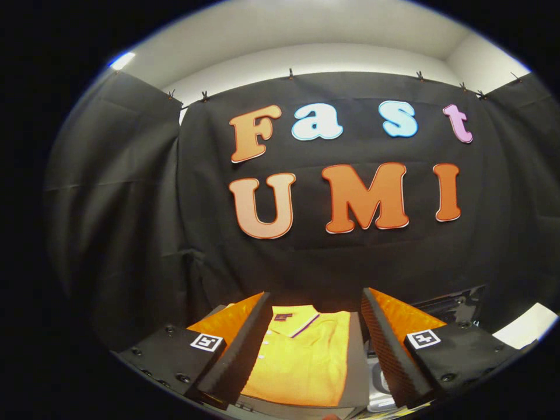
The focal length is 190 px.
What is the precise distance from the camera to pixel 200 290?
941 mm

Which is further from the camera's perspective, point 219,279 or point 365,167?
point 219,279

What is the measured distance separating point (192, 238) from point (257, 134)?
72.7 cm

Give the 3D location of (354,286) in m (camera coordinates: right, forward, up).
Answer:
(0.344, 0.794, -0.420)

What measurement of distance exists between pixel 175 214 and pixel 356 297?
1085 mm

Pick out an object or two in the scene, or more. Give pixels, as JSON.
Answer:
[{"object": "white ceiling", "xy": [312, 37]}]

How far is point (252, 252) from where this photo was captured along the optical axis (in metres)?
0.953

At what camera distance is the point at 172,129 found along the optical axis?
39.61 inches

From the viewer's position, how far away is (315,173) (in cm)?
84.4

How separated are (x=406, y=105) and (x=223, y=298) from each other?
1612 mm

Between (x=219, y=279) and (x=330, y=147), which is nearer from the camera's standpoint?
(x=330, y=147)

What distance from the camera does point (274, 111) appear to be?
922 millimetres

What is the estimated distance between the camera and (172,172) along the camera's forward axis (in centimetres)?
100.8

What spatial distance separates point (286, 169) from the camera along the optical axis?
88.6 centimetres

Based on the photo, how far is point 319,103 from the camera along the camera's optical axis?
0.853 m

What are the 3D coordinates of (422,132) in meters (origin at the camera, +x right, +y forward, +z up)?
(0.684, 0.691, 0.470)

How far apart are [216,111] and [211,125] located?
12.4 cm
